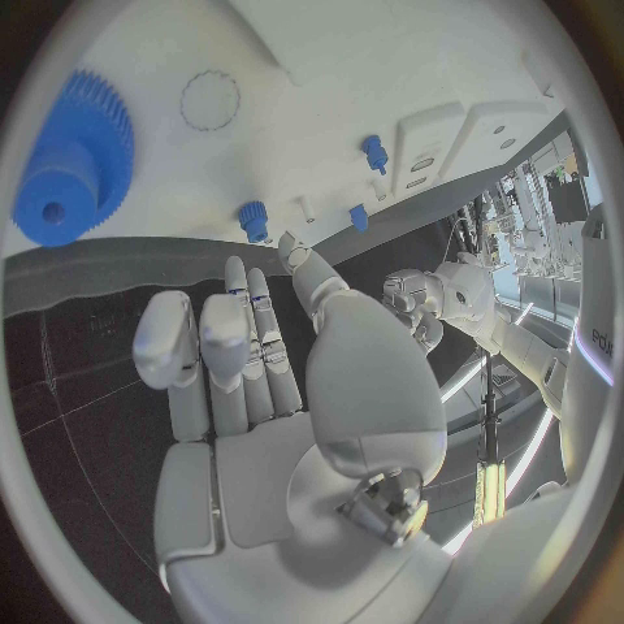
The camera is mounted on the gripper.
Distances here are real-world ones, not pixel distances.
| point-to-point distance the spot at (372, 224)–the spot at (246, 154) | 286 millimeters |
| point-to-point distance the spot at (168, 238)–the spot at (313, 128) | 133 millimeters |
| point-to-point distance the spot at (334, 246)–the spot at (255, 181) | 300 millimeters |
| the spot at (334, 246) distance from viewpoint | 378 millimeters |
